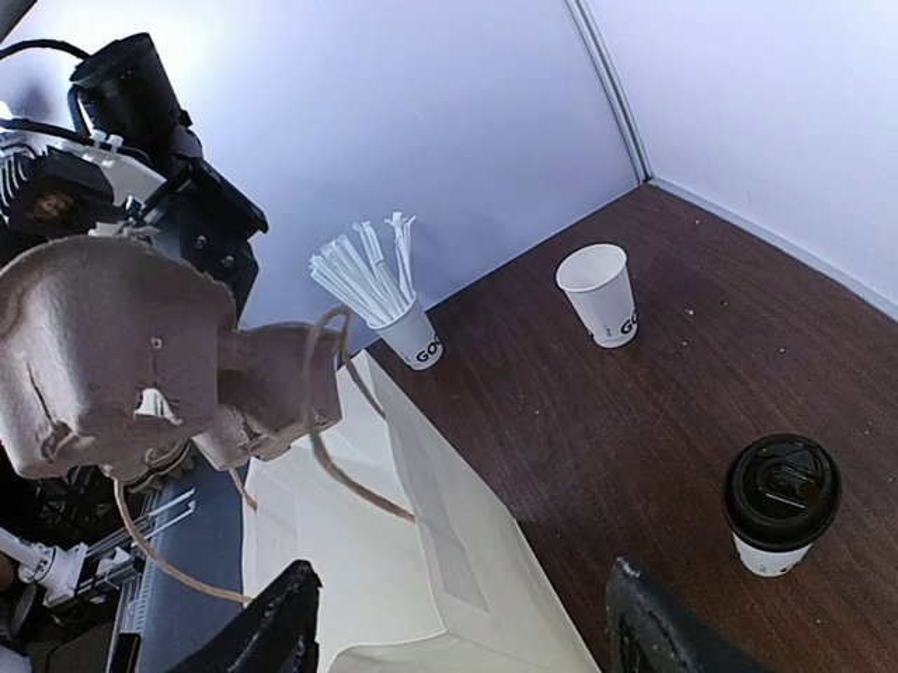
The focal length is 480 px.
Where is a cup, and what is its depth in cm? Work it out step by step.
Pixel: (594, 279)
Endpoints: (579, 249), (634, 335)
Span in the image = sqrt((634 - 579)**2 + (335 - 249)**2) = 102 px
Real span ~ 13.1 cm
Distance from the camera = focal length * real span / span in the image = 480 * 13.1 / 102 = 61.6 cm
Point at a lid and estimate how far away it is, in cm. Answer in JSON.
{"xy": [783, 483], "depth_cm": 25.4}
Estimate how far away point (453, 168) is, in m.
0.823
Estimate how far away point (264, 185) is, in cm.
75.4
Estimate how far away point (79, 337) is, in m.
0.101
